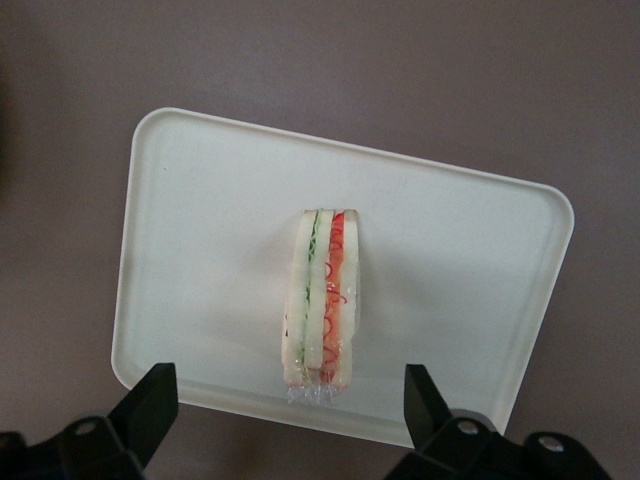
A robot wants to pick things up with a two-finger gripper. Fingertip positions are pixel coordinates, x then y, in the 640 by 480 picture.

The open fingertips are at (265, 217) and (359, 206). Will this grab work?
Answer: No

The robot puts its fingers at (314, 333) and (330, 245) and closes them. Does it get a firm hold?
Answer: No

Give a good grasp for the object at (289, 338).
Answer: [[276, 295], [368, 302]]

